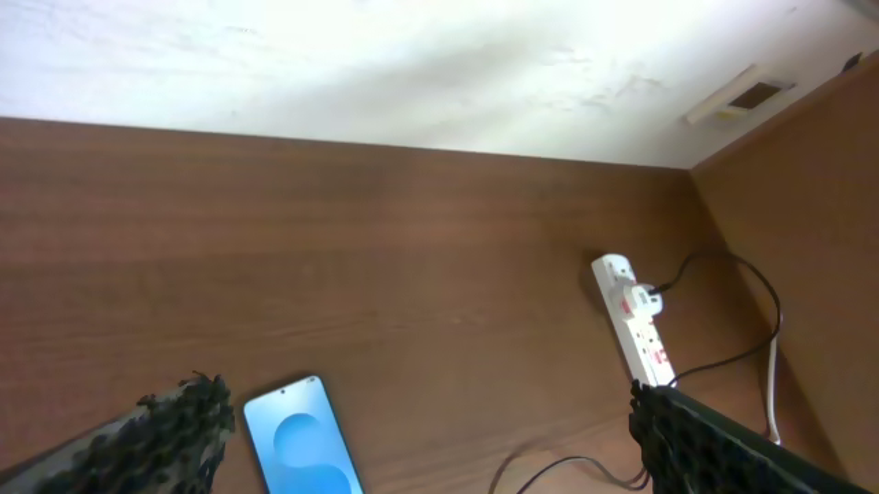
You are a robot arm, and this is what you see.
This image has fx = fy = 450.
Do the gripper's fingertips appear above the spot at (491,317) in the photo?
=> no
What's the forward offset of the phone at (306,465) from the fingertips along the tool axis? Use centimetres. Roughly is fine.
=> 20
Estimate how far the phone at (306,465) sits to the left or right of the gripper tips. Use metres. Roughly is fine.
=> left: 0.12
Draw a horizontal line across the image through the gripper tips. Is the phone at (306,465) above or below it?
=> below
